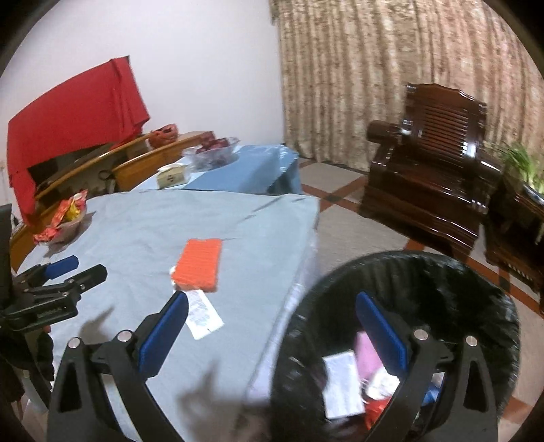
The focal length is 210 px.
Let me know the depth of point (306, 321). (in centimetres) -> 22.0cm from the camera.
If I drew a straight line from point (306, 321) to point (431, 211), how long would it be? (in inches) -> 43.3in or so.
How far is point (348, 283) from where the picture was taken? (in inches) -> Around 10.8in.
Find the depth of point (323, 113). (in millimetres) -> 1969mm, roughly.
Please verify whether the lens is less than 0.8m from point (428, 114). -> no
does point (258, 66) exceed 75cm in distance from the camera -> yes
